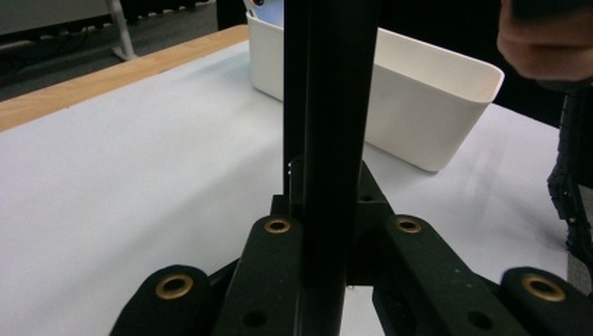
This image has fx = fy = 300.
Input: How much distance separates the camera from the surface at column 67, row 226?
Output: ~9.4 inches.
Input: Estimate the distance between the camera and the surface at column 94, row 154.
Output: ~11.7 inches.
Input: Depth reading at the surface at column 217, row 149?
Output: ~12.6 inches.
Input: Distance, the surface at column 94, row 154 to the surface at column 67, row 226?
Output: ~3.3 inches.
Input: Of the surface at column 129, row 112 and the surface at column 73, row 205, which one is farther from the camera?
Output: The surface at column 129, row 112.
